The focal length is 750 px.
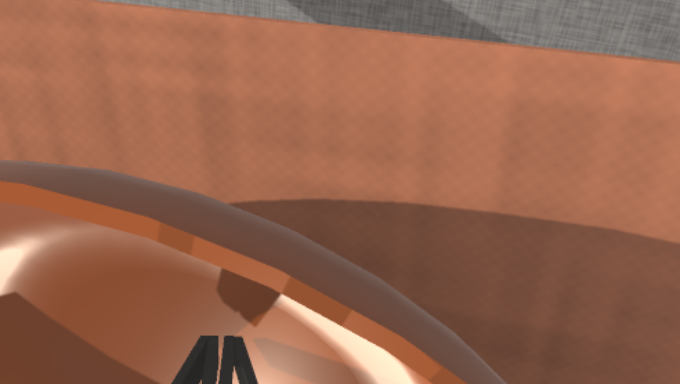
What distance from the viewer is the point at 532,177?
0.106m

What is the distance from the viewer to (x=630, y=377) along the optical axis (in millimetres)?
126

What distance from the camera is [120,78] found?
0.369 feet

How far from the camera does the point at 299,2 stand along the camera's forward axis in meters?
0.883

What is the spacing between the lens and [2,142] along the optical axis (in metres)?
0.128
